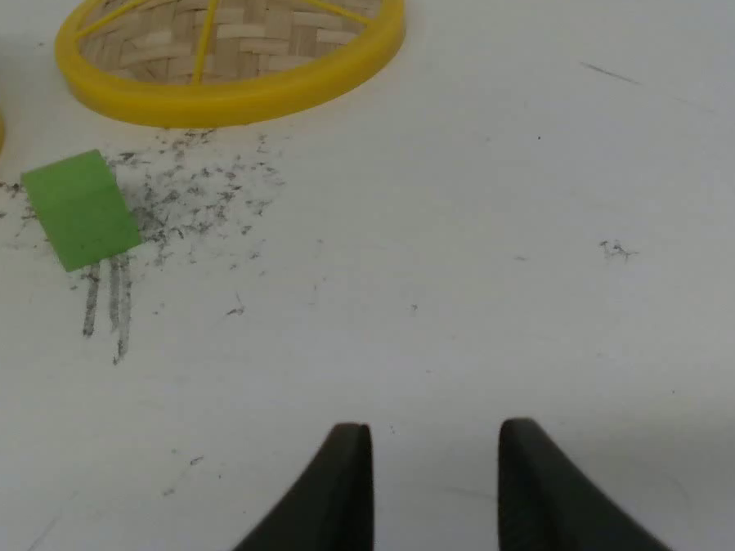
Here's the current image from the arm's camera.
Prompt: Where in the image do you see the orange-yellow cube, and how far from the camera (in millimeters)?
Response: no orange-yellow cube in this image

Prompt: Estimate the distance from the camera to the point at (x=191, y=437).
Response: 264 millimeters

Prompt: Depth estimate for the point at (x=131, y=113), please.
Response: 418 millimeters

